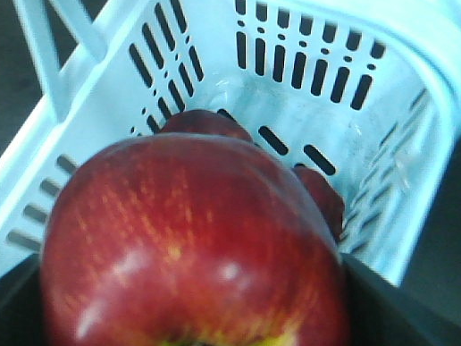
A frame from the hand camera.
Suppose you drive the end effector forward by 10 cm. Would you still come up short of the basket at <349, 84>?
Yes.
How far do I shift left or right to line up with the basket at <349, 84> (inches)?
Right 4.7 in.
